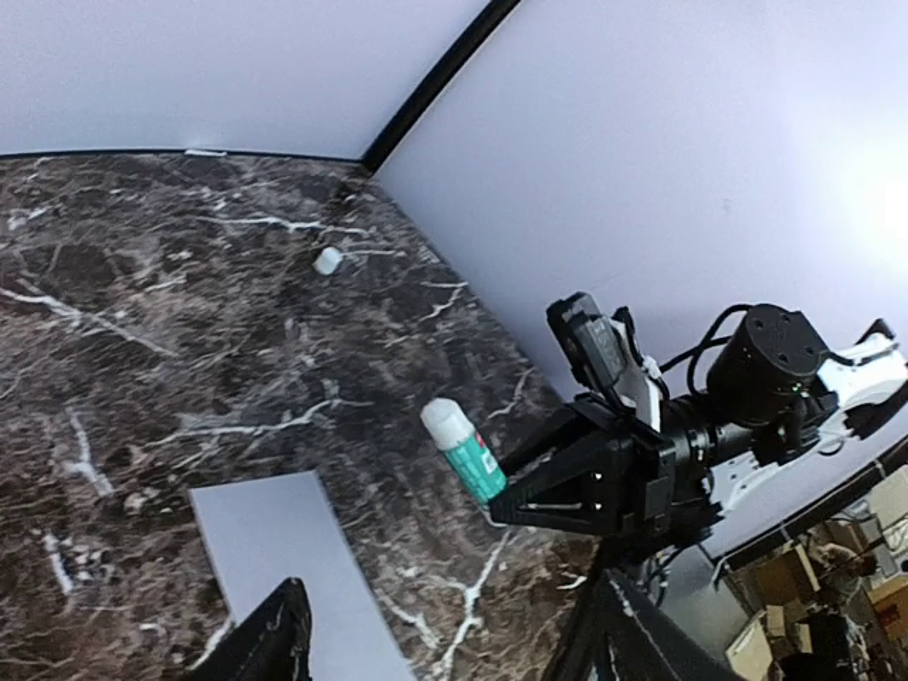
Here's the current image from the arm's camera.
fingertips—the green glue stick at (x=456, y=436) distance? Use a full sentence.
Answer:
The green glue stick at (x=456, y=436) lies roughly 16.2 cm from the fingertips.
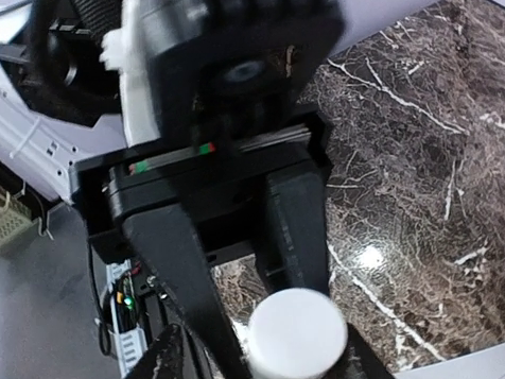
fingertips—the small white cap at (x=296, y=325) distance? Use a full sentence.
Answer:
The small white cap at (x=296, y=325) lies roughly 2.0 cm from the fingertips.
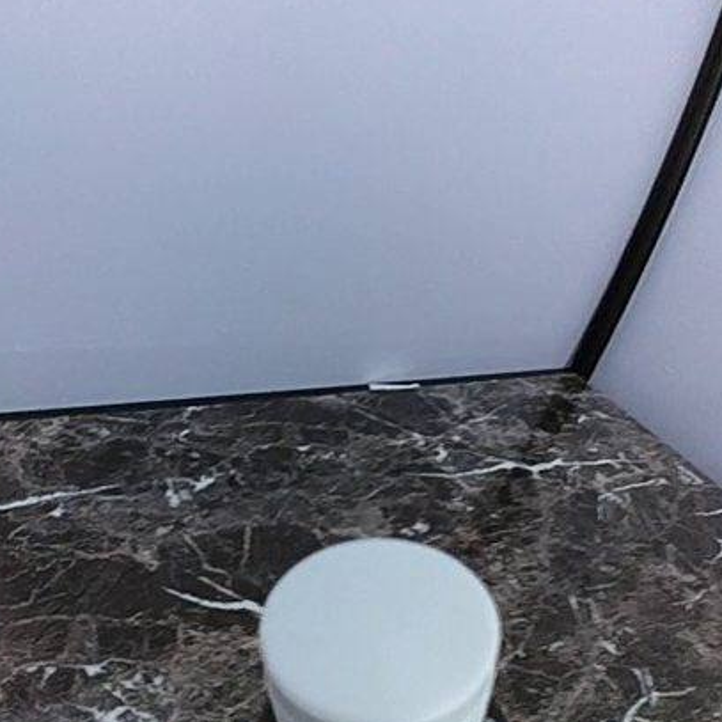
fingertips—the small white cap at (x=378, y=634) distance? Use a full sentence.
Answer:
The small white cap at (x=378, y=634) lies roughly 4.9 cm from the fingertips.
